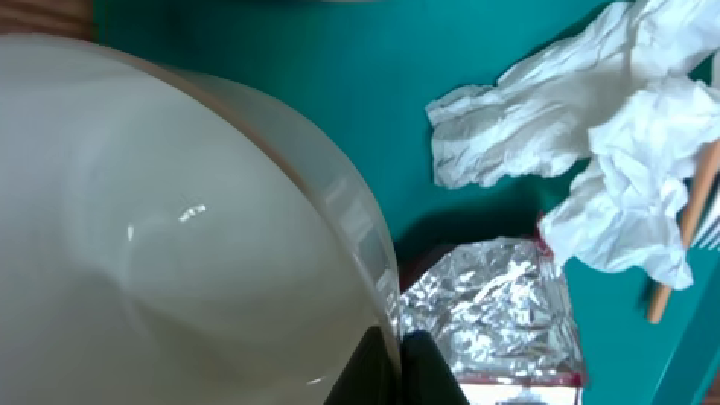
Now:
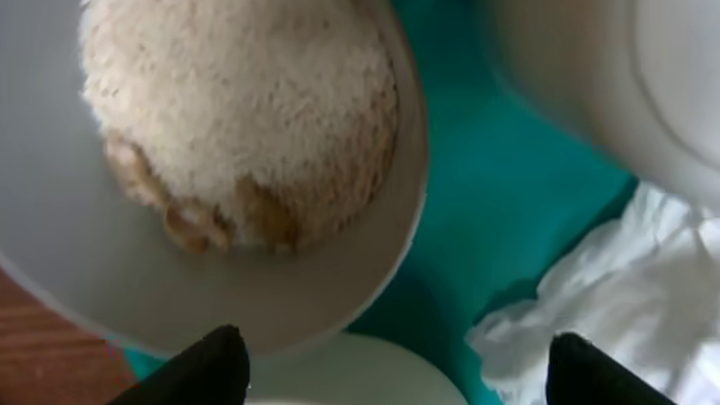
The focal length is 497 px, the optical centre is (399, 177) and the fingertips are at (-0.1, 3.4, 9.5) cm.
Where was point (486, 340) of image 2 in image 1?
[444, 111]
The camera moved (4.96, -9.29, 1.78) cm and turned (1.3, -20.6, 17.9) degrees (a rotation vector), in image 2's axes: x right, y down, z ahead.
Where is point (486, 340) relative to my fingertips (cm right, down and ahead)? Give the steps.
Same point in image 1: (444, 111)
Lens distortion: small
With the camera's turn undone = (444, 111) rotated by (-1.3, 20.6, -17.9) degrees = (611, 75)
Disparity in y = 75 − 340 = -265 px
Pixels from centre = 75 − 177 = -102 px
Depth = (focal length × move down − pixels from centre × move ahead) / disparity = (497 × (-9.29) − (-102) × 1.78) / (-265) = (-4617.13 − (-181.56)) / (-265) = -4435.57 / (-265) = 16.7 cm
Right of the camera = (x − centre x) × depth / focal length = (486 − 399) × 16.7 / 497 = 2.9 cm
Down from the camera = (y − centre y) × depth / focal length = (340 − 177) × 16.7 / 497 = 5.5 cm
From the fingertips = (right, down, depth) − fingertips = (2.9, 5.5, 16.7) − (-0.1, 3.4, 9.5) = (3.0, 2.1, 7.2) cm
Is that point where the fingertips would close? no
